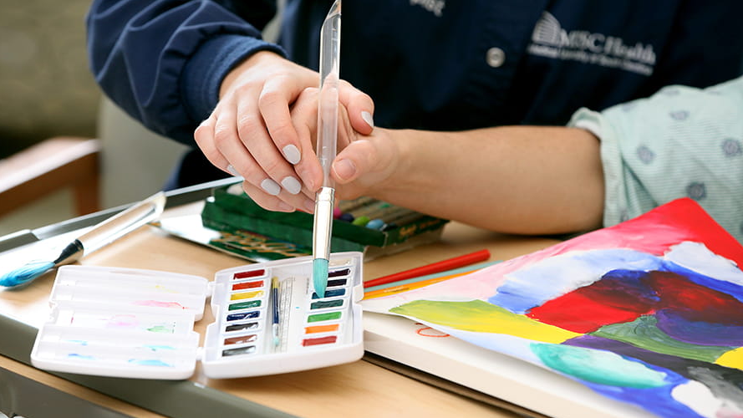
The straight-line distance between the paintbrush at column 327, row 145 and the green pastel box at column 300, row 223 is 9.5 centimeters.
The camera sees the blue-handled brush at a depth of 83.7 centimeters.
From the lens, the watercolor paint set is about 74.2 centimeters away.
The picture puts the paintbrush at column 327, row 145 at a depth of 79.6 centimeters.
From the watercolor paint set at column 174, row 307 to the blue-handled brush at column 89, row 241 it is 12.8 centimeters.
